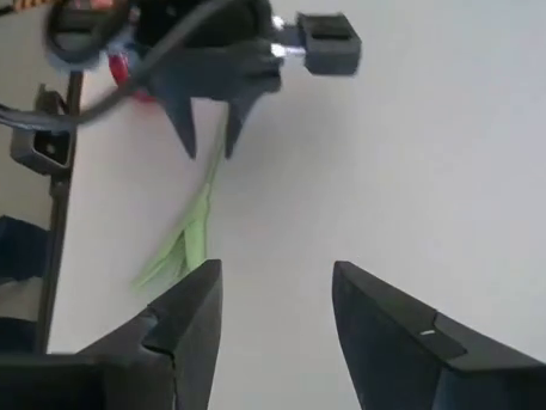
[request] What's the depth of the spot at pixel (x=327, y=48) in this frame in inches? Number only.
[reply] 8.6
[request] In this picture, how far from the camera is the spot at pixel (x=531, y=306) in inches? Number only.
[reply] 9.8
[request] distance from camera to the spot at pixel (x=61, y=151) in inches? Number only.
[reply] 14.0
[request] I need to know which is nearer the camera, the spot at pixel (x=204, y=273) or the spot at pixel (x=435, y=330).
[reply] spot at pixel (x=435, y=330)
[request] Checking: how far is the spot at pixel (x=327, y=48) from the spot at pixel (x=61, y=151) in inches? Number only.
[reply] 10.7
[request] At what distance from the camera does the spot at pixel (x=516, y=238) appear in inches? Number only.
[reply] 10.4
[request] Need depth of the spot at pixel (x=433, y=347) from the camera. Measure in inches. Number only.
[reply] 2.5
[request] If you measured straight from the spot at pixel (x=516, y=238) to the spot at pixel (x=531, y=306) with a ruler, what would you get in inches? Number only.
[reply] 1.7
